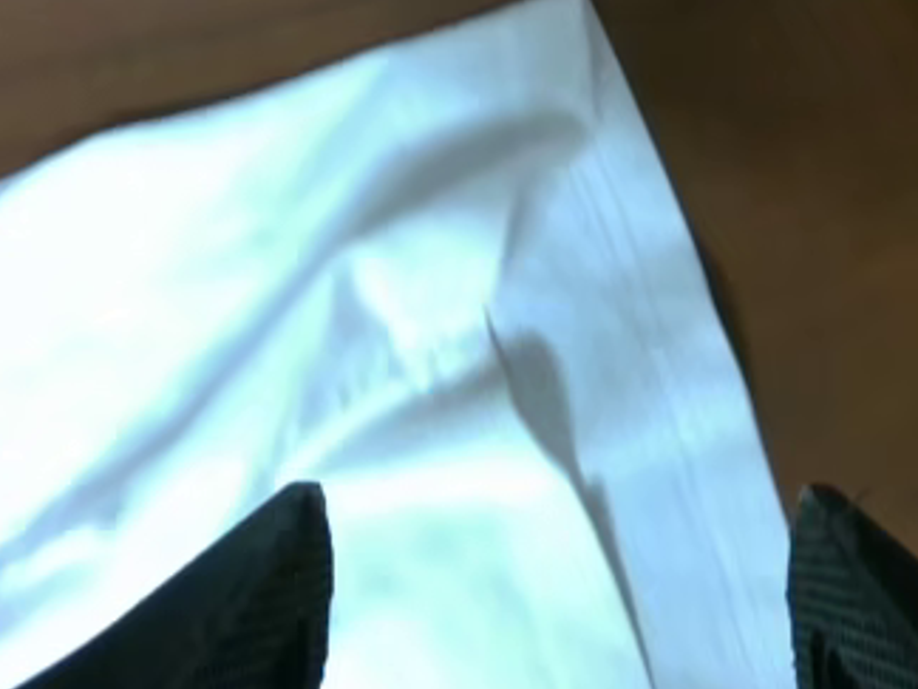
1. Along the gripper's forward direction, how far do the fingertips have left to the white cloth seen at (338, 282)?
Options: 0.118 m | 0.047 m | 0.188 m | 0.075 m
0.118 m
2. Measure the sideways offset of the white cloth from the jaws.
Options: left: 0.053 m | right: 0.053 m
left: 0.053 m
